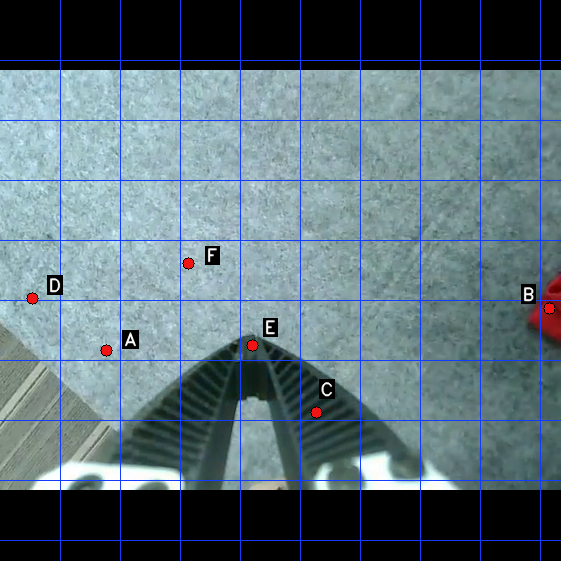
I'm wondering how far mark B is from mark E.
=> 20 cm.
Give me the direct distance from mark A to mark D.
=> 7 cm.
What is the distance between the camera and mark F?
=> 27 cm.
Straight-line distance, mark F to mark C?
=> 20 cm.
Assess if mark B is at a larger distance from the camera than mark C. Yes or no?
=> Yes.
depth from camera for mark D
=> 29 cm.
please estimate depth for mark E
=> 13 cm.
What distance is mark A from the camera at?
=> 28 cm.
